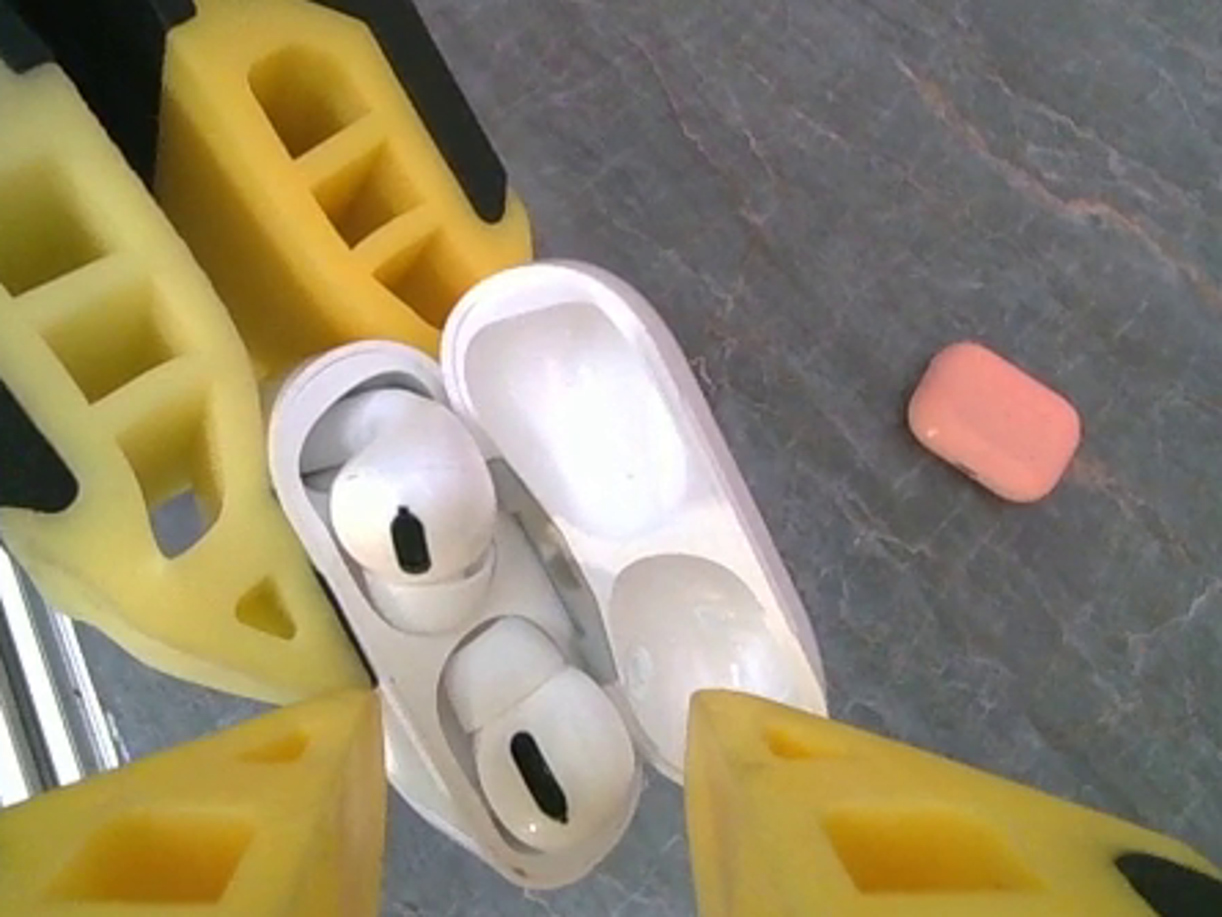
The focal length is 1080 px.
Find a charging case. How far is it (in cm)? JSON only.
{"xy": [638, 553], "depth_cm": 10.4}
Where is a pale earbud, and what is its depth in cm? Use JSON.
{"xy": [558, 770], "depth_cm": 10.9}
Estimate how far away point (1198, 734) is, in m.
0.38
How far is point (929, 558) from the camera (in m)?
0.39
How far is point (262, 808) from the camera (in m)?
0.07
